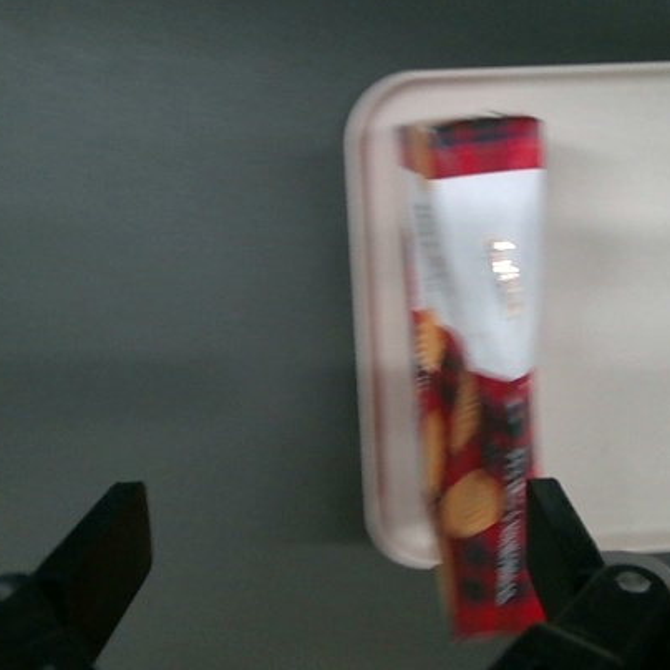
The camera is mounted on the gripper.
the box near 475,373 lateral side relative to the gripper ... right
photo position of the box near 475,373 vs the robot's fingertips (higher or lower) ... higher
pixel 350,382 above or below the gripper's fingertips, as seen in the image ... above
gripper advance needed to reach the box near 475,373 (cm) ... 8.0
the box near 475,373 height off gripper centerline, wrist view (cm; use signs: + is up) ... 0.4
